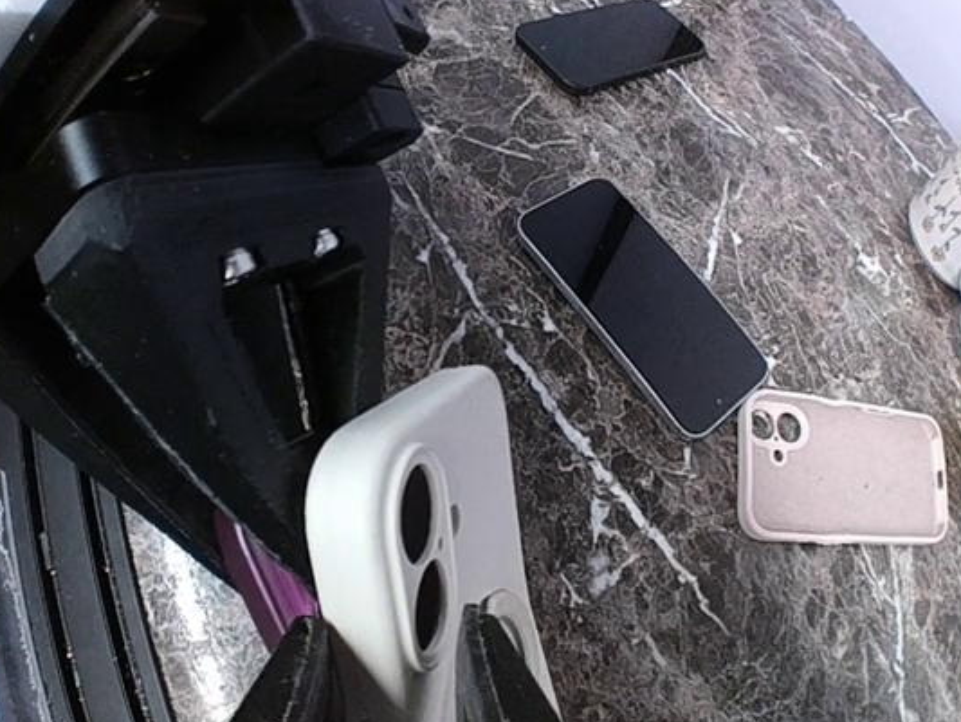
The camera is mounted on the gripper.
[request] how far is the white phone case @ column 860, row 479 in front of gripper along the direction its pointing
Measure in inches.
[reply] 5.3 inches.
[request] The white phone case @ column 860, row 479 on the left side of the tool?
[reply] No.
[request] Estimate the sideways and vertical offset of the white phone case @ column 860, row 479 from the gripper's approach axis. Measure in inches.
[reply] Right 9.8 inches / down 3.8 inches.
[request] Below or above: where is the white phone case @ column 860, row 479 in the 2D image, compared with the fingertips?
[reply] Above.
